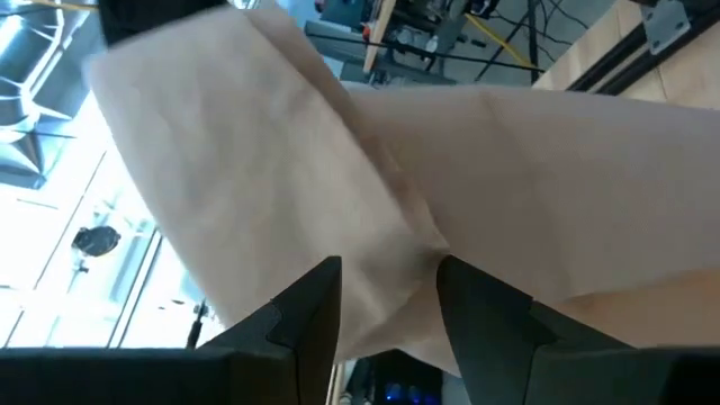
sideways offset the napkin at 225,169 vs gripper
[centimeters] 5.6 cm to the left
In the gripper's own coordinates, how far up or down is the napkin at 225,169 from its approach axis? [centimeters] 2.5 cm up
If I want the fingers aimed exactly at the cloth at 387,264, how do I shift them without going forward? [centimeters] 0.3 cm to the left and 0.1 cm up
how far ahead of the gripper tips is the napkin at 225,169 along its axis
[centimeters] About 2.1 cm
